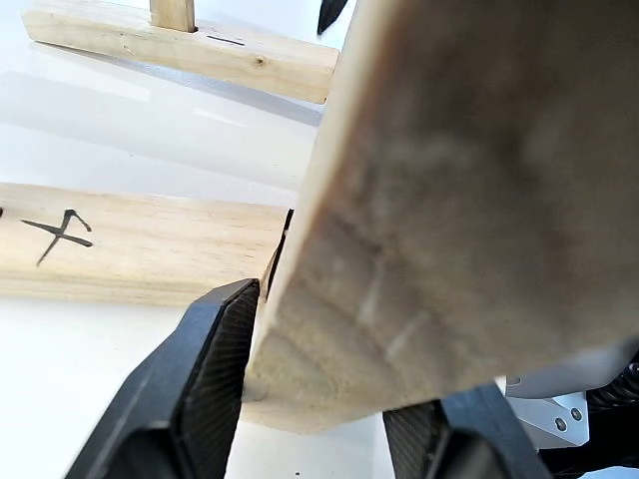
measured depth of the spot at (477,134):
0.037m
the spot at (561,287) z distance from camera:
0.063m
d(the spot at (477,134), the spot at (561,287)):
0.045m
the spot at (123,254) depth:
0.112m
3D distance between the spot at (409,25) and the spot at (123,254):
0.115m
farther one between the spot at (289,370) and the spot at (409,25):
the spot at (289,370)
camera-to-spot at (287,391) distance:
0.068m
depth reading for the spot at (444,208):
0.042m
